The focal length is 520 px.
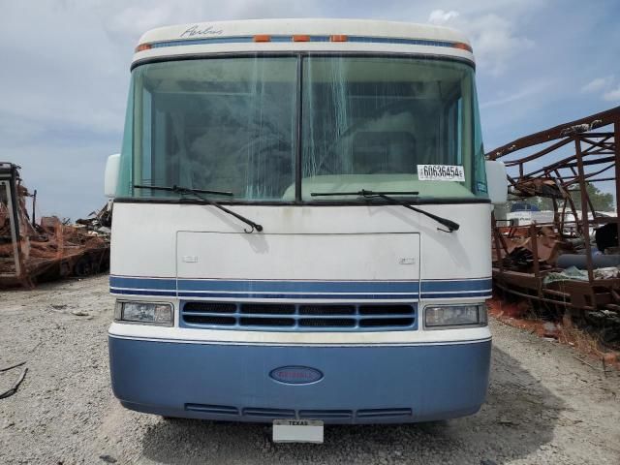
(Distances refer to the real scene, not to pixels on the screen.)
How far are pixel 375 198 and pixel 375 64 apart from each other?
3.06ft

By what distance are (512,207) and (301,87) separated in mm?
26901

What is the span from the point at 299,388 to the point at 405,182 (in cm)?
144

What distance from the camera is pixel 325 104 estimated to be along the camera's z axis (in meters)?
3.35

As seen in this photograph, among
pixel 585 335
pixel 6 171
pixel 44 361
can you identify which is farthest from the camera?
pixel 6 171

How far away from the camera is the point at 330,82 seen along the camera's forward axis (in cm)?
337

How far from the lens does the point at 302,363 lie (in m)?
3.06

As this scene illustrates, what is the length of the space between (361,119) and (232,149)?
2.86 ft

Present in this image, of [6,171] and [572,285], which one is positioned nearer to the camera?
[572,285]

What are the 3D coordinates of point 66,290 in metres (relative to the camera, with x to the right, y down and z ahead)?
(-5.94, 1.40, 12.59)

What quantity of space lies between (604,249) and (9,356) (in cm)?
864

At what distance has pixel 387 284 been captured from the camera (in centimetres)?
314

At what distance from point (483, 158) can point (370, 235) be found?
1.02 m

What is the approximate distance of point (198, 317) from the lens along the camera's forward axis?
3211 millimetres

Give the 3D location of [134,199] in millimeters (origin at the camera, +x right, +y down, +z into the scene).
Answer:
(-1107, -210, 3252)

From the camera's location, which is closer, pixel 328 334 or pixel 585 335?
pixel 328 334

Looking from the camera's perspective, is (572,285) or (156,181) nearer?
(156,181)

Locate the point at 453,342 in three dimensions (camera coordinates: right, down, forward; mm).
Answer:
(873, 667, 3135)

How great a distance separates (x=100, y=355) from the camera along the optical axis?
19.7 ft

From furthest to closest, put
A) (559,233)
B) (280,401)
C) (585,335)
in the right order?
(559,233) → (585,335) → (280,401)

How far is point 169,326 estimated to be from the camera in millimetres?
3199

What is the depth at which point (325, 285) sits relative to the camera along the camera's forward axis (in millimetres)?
3111

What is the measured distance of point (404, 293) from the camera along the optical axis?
10.3ft
